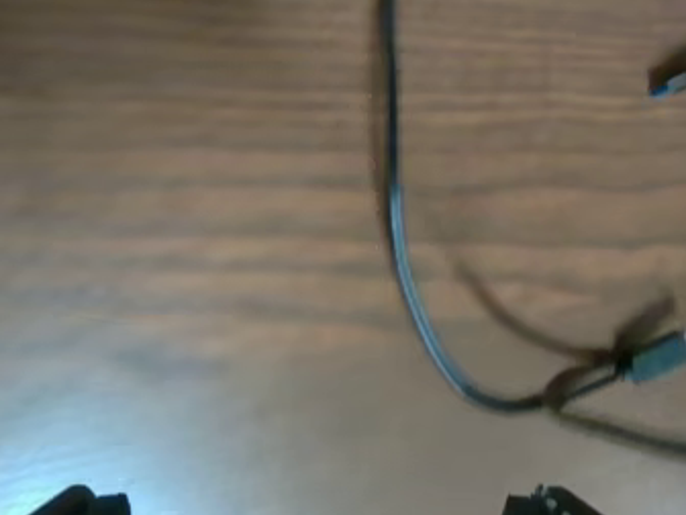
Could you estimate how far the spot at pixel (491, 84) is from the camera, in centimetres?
Estimated at 26.3 cm.
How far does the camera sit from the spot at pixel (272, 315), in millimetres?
It's 230 mm away.
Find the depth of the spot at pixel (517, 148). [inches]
10.7 in.
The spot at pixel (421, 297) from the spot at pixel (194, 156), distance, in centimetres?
Somewhere around 10.0 cm.
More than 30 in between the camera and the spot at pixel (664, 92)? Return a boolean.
False
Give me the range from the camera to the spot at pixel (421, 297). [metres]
Approximately 0.256 m.
